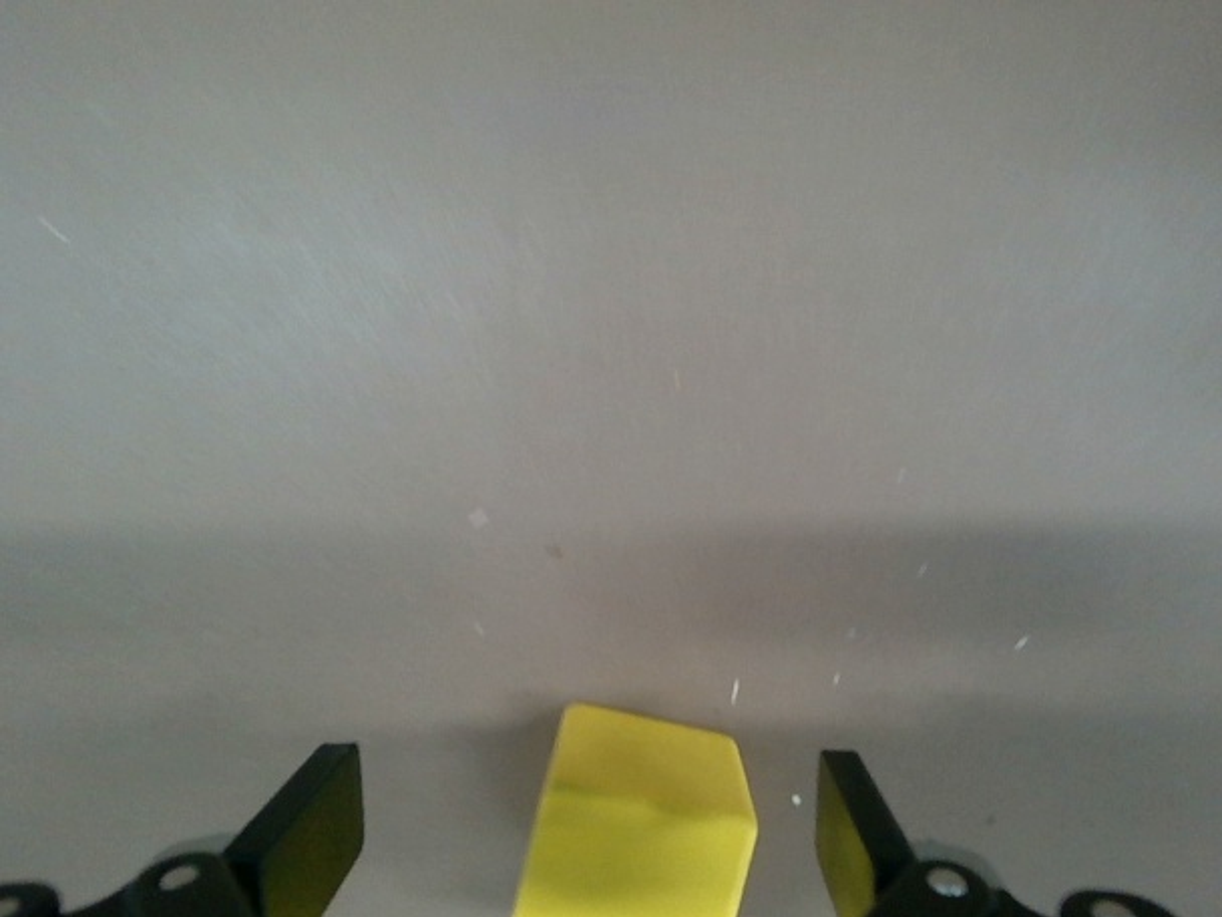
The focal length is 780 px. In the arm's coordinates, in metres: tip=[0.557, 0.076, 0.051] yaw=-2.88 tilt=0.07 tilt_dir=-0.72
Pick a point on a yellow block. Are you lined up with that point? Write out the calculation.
Yellow block: at (646, 823)
Where the gripper would land: (616, 684)
Error right in the picture ≈ 0.010 m
Error up in the picture ≈ -0.017 m
Picture right, in the arm's axes = (cos(yaw), sin(yaw)) = (cos(-2.88), sin(-2.88)) = (-0.966, -0.259)
Picture up, in the arm's axes = (-sin(yaw), cos(yaw)) = (0.259, -0.966)
Move = error right × picture right + error up × picture up = 0.010 × (-0.966, -0.259) + (-0.017) × (0.259, -0.966) = (-0.014, 0.014) m
Target = tip + move = (0.557, 0.076) + (-0.014, 0.014) = (0.543, 0.090) m
Length of the move = √((-0.014)² + 0.014²) = 0.01980 m
Lined up (within 0.02 m)? 0.01980 < 0.02, so yes
